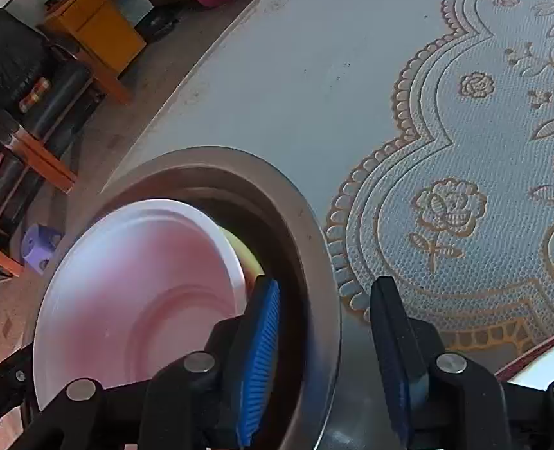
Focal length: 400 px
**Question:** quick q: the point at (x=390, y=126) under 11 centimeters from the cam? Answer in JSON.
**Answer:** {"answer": false}

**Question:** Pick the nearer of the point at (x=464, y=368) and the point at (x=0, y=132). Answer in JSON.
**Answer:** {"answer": "point at (x=464, y=368)"}

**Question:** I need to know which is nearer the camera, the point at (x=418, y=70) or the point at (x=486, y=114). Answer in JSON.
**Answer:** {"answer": "point at (x=486, y=114)"}

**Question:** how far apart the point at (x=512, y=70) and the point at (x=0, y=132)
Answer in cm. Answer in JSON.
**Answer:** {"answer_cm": 246.0}

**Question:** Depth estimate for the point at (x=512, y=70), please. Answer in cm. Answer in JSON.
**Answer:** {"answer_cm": 17.5}

